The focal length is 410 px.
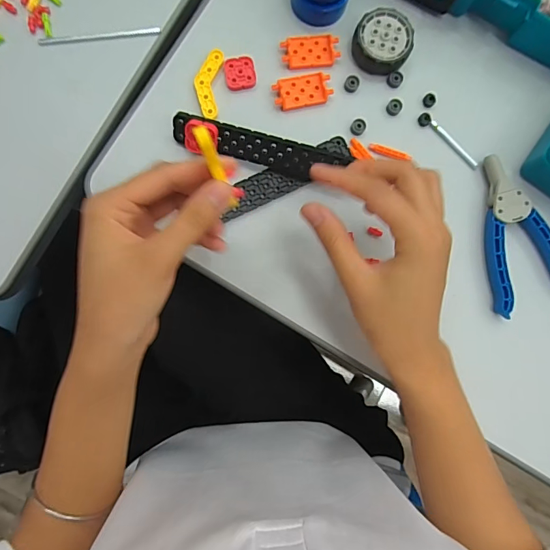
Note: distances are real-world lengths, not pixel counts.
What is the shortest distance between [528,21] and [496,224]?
0.548 feet

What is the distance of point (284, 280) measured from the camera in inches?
13.33

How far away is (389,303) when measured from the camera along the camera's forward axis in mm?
252

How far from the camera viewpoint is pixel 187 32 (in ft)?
1.15

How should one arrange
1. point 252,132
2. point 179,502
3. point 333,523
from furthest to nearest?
point 252,132 > point 179,502 > point 333,523

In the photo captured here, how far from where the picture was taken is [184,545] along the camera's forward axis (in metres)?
0.21

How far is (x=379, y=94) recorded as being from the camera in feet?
1.17

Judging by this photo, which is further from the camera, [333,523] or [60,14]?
[60,14]

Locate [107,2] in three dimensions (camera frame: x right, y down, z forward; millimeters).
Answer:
(-143, -232, 350)

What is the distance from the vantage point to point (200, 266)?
1.072ft

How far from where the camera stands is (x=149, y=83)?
1.126ft

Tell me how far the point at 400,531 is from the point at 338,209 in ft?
0.75

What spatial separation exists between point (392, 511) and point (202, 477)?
0.437ft

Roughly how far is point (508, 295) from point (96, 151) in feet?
1.17

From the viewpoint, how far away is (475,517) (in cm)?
29.1

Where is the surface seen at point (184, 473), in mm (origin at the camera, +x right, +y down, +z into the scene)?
(-67, 147, 300)

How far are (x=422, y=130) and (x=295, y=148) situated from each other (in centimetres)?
12.0

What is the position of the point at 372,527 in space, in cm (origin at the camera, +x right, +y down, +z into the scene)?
(5.3, 13.7, 21.9)

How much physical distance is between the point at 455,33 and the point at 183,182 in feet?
0.94

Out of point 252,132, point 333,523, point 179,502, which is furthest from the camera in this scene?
point 252,132

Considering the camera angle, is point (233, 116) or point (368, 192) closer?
point (368, 192)

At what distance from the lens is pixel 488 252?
1.127 ft
